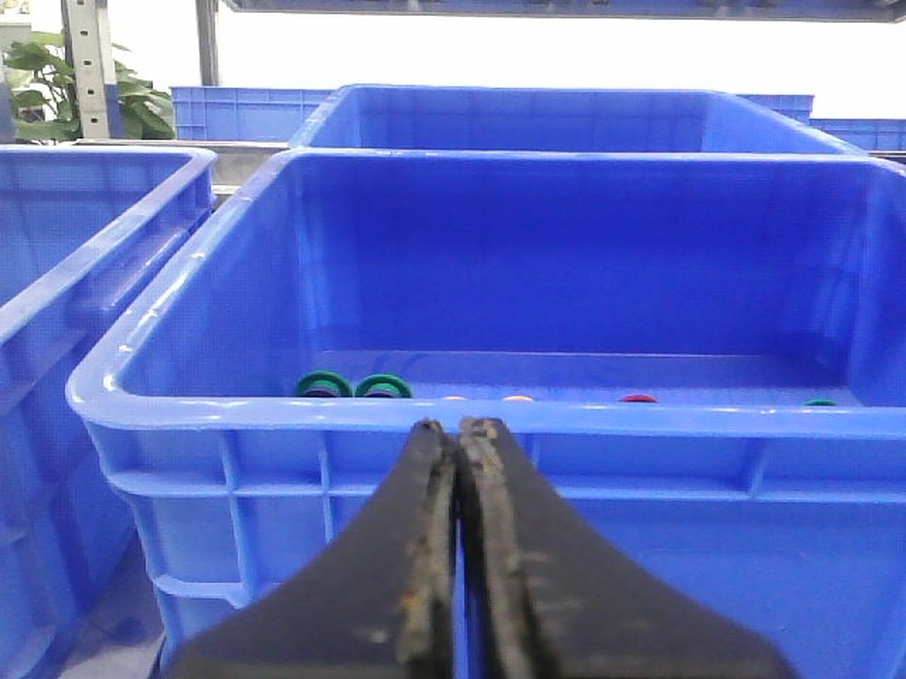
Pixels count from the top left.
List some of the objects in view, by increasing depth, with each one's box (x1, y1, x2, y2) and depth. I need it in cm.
- green round object: [296, 371, 352, 397]; 44.8 cm
- green round object: [355, 373, 413, 399]; 44.8 cm
- blue plastic bin: [0, 147, 214, 679]; 50.2 cm
- blue plastic bin: [68, 150, 906, 679]; 54.9 cm
- blue plastic bin: [290, 85, 862, 154]; 78.5 cm
- blue plastic bin: [171, 86, 330, 141]; 145.9 cm
- blue plastic bin: [739, 95, 814, 123]; 149.8 cm

